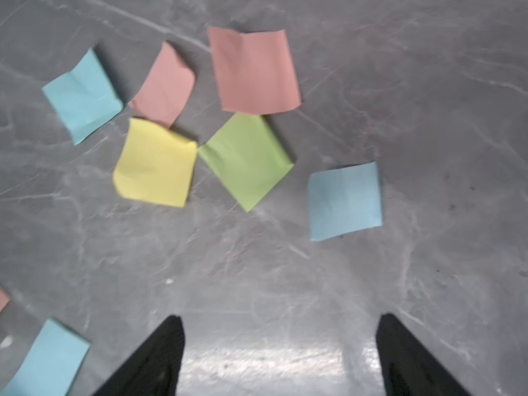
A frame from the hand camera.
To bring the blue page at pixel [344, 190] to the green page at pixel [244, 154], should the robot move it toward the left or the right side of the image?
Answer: Left.
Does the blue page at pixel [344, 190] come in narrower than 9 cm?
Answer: Yes.
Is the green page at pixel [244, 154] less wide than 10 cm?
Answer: Yes.
